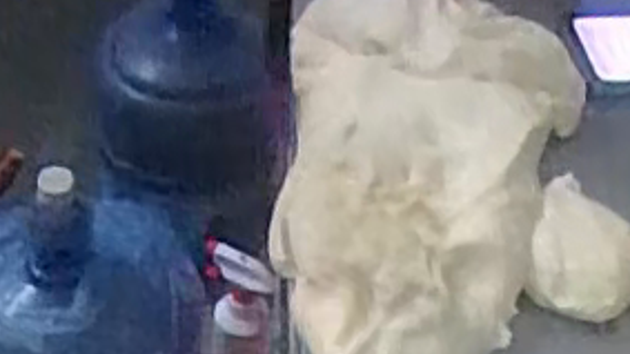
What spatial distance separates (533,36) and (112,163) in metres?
0.930

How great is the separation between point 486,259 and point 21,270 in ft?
1.983

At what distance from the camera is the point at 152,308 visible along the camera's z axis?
119.1 cm

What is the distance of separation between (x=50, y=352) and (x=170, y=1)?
0.440m

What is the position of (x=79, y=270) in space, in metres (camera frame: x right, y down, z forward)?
(-0.224, 0.089, 1.194)

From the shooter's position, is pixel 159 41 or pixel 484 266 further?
pixel 159 41

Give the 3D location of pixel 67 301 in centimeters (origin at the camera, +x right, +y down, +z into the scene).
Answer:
(-22.6, 11.4, 115.0)

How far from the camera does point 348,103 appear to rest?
840 mm

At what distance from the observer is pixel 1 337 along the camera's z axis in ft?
3.724

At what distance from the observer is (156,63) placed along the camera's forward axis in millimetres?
1457

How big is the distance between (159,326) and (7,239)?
0.172 meters

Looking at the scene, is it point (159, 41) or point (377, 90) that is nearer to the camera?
point (377, 90)

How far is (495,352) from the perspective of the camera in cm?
70.1

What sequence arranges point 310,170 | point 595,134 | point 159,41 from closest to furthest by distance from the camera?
point 310,170
point 595,134
point 159,41

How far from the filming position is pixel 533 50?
0.828 m

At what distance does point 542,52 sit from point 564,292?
0.608 ft

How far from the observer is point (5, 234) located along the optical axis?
121.6cm

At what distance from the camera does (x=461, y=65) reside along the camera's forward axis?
2.662 ft

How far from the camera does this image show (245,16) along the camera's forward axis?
4.304 ft

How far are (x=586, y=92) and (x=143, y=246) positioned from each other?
1.849 feet

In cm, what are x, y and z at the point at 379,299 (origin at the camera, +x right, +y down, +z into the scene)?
(3.4, 6.5, 66.8)

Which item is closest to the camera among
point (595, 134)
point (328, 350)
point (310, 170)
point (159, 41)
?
point (328, 350)

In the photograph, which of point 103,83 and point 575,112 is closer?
point 575,112
